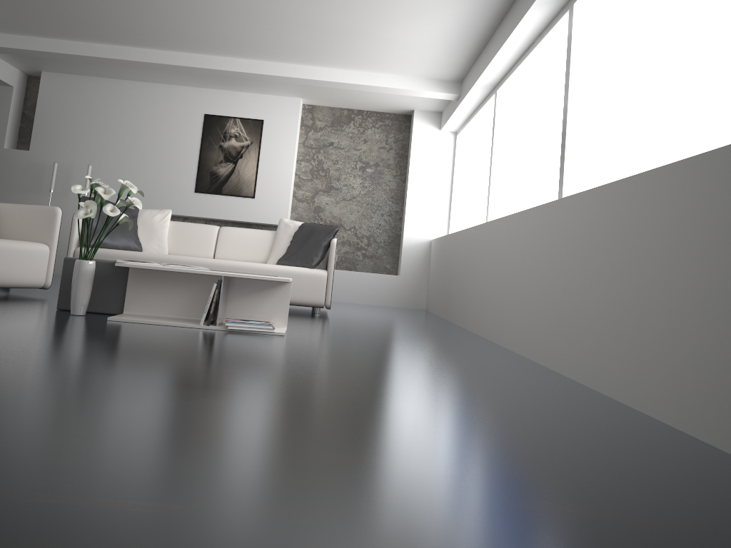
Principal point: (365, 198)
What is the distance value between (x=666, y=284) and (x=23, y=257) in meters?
4.08

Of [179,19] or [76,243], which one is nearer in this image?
[76,243]

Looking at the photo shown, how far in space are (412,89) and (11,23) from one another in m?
4.07

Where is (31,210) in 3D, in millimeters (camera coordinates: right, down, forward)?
(-2504, 92, 4716)

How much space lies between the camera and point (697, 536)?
1084 mm

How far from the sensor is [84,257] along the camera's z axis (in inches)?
142

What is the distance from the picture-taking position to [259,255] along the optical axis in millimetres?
5913

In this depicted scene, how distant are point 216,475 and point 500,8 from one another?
4374mm

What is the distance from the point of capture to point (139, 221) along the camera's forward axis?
19.1 feet

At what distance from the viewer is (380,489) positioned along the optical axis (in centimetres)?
117

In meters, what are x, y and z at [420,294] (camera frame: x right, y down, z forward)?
(0.68, 1.18, 7.76)

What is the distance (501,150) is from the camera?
5859mm

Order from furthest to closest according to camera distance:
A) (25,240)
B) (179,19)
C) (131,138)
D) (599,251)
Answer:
(131,138) → (179,19) → (25,240) → (599,251)

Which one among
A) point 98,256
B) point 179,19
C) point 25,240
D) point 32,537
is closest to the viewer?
point 32,537

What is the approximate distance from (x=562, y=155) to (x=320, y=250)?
7.81 ft

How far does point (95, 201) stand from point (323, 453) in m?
2.80

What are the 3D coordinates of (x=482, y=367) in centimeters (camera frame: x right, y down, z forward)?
(55, 80, 297)

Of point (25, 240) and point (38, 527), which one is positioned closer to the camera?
point (38, 527)

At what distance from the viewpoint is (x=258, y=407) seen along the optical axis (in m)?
1.73

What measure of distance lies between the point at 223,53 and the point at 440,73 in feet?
7.40

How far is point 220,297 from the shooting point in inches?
139

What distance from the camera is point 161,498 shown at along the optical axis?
1026 millimetres

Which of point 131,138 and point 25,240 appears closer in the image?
point 25,240
